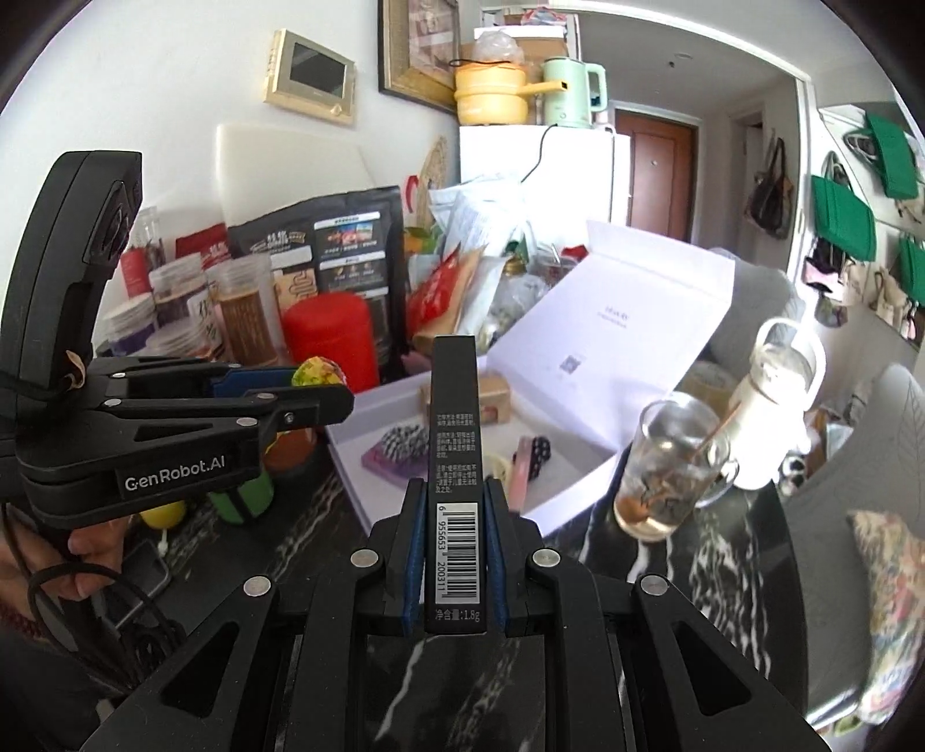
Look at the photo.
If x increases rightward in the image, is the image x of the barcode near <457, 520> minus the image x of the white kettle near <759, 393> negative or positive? negative
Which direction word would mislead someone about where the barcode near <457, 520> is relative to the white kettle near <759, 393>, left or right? right
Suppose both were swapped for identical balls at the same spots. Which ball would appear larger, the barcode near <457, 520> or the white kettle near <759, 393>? the barcode
